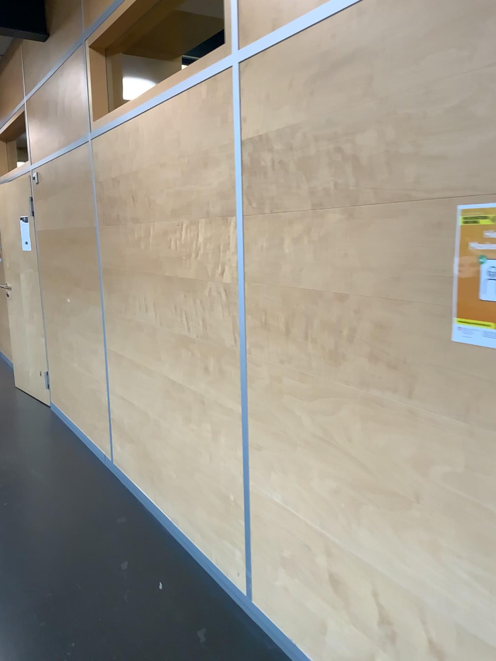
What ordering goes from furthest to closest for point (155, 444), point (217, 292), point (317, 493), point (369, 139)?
point (155, 444) → point (217, 292) → point (317, 493) → point (369, 139)

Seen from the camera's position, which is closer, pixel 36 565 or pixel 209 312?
pixel 209 312

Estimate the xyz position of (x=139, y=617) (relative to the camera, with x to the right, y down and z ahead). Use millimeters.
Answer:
(-422, 1156, 2154)

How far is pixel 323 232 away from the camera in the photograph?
1575 mm

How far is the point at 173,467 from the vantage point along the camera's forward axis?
2.72m

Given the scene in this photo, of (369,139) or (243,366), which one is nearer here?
(369,139)

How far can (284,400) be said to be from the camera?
184 centimetres

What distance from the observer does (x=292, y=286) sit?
1.73m

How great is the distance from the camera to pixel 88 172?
3479mm

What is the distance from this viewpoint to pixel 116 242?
310 centimetres

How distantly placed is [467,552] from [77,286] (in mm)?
3201

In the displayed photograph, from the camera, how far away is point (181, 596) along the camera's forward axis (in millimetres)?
2266

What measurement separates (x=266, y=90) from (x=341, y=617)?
5.42ft

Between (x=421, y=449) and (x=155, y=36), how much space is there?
2.63 meters

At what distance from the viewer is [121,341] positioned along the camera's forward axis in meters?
3.19

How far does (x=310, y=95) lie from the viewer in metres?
1.56

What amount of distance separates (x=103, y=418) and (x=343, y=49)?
9.39 ft

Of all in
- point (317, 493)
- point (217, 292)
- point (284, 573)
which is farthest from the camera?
point (217, 292)

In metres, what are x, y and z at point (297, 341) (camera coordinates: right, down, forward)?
(0.16, 0.06, 1.74)

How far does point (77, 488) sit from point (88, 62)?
8.08 ft

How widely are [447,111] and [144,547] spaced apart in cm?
229

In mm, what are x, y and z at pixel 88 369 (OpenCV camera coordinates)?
(-1119, 324, 3854)

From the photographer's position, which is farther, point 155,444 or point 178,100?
point 155,444
